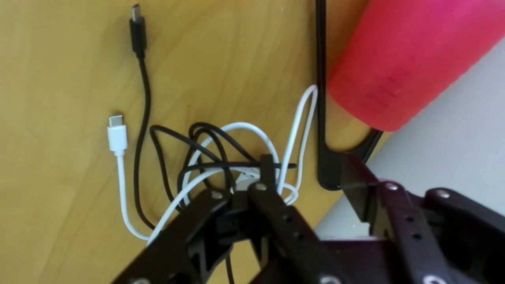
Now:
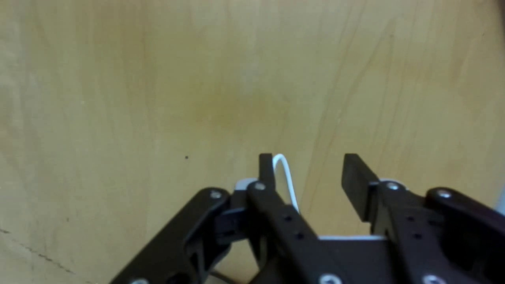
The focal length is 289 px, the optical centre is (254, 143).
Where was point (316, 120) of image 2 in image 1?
[80, 167]
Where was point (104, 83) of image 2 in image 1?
out of view
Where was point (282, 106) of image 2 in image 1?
[31, 144]
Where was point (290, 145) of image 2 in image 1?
[42, 186]
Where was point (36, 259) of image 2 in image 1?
out of view
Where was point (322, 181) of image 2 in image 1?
[86, 225]
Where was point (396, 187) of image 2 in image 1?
on the gripper
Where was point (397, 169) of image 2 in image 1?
hidden
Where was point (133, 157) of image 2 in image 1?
out of view
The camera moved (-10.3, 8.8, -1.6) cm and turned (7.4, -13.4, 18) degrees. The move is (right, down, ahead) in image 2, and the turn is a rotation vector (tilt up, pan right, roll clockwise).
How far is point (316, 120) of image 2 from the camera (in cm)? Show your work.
Match in image 1: (80, 167)
Lens distortion: small
Without the rotation = (80, 167) rotated by (-7.4, 13.4, -18) degrees = (177, 240)
Shift in x = 177 - 316 = -139 px
Pixels from centre = 177 - 254 = -77 px
Depth = (focal length * move right - pixels from centre * move ahead) / shift = (289 * (-10.3) - (-77) * (-1.6)) / (-139) = (-2976.7 - 123.2) / (-139) = -3099.9 / (-139) = 22.3 cm
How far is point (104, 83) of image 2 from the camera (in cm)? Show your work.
Match in image 1: out of view, so can't triangulate
Depth: about 18.4 cm
